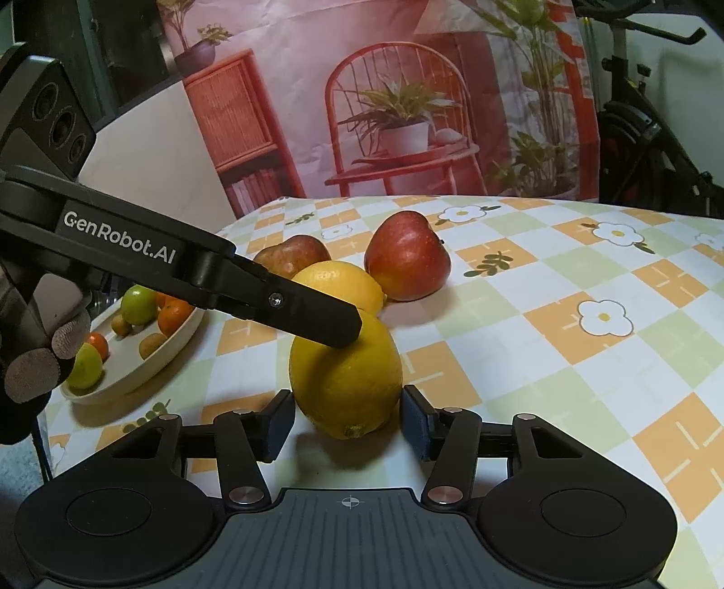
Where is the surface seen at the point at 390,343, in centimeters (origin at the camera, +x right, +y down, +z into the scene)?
(1.8, 1.1, 13.6)

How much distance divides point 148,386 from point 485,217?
37.6 cm

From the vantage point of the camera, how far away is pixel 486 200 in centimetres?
38.4

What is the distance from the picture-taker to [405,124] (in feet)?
2.651

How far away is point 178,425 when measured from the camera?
81 millimetres

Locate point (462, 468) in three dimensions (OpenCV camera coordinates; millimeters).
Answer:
(26, 34, 66)

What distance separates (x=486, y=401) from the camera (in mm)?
156

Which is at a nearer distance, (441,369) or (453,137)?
(441,369)

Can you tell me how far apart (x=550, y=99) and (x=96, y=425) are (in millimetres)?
1273

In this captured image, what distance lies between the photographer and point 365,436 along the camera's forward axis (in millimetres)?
162

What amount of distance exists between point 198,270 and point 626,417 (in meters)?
0.185

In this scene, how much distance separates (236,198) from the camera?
0.873 meters

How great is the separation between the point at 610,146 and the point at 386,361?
131.4 centimetres

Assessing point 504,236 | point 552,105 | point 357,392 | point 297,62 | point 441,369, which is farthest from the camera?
point 552,105

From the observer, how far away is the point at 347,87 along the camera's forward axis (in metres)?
0.742

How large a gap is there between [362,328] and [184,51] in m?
0.970

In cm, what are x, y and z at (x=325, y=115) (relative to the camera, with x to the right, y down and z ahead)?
(-5.5, -52.9, 78.0)

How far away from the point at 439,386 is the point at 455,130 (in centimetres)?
89.9

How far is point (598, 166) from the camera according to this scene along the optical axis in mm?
862

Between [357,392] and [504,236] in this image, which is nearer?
[357,392]

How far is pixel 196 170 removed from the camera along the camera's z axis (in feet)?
3.536

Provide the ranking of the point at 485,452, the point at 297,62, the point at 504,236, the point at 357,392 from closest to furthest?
the point at 485,452 → the point at 357,392 → the point at 504,236 → the point at 297,62

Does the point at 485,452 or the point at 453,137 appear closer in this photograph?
the point at 485,452
